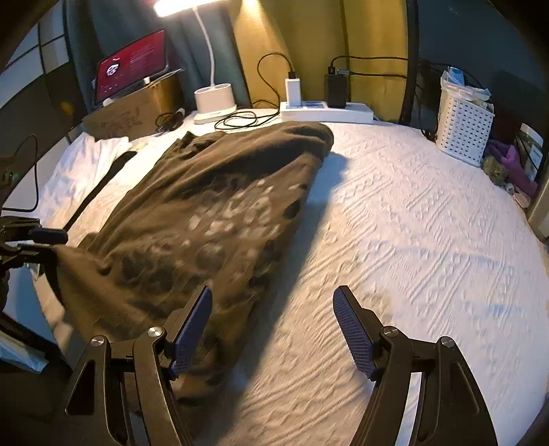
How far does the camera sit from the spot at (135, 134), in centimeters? Depth: 42.5 cm.
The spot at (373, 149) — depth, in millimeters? It's 283 mm away.
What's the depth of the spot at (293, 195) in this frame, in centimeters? I'd say 18.8 cm.
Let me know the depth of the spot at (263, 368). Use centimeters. 12.2 cm from the camera.
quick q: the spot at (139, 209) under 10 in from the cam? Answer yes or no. Yes
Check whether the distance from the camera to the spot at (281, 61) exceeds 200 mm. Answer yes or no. Yes
